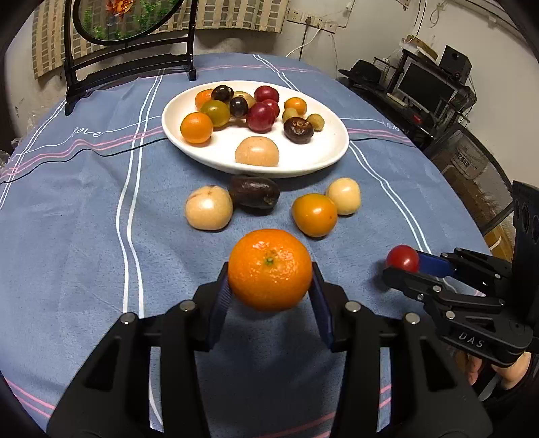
gripper aperture needed for the dark avocado at x=255, y=192 in inches? Digits only. 1.0
Before I go further, how long is the dark avocado at x=255, y=192 in inches? Digits only. 1.7
Pick the farther one: the smaller orange fruit at x=197, y=126 or the dark avocado at x=255, y=192. smaller orange fruit
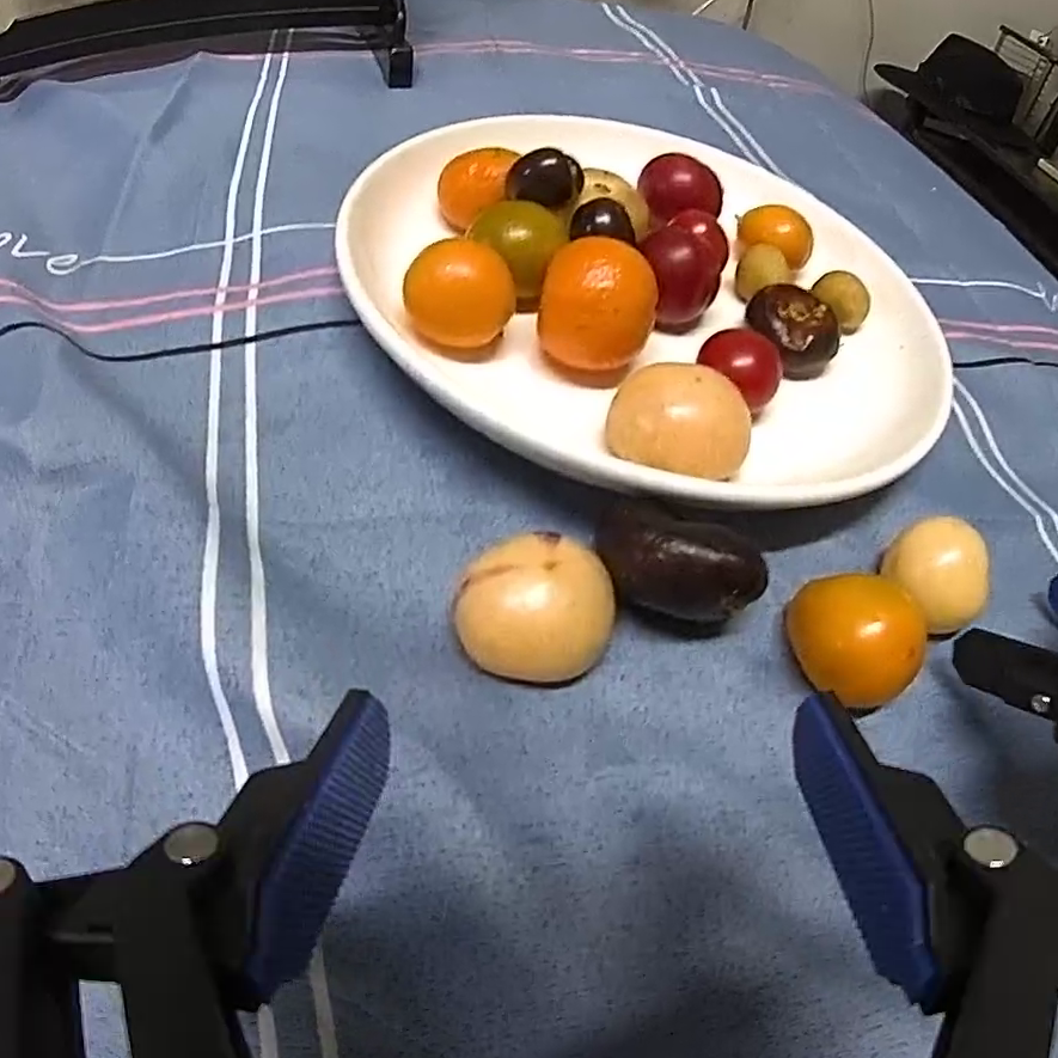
gripper aperture needed for the smooth round tan fruit at x=531, y=610 in inches? Digits only. 1.6
Pick the farther one: the round silver screw at x=990, y=848 or the white plate. white plate
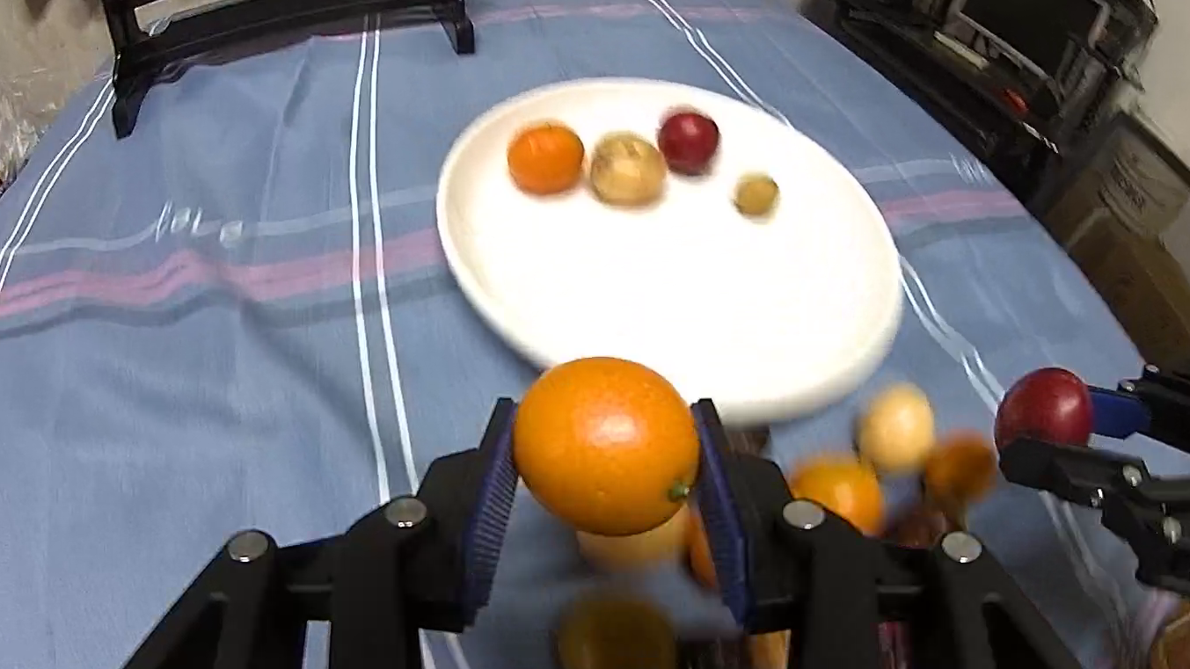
gripper aperture needed for the orange at x=604, y=435 in inches? Digits only. 1.4
Pick the farther one: the orange at x=604, y=435 or the tangerine at x=839, y=483. tangerine
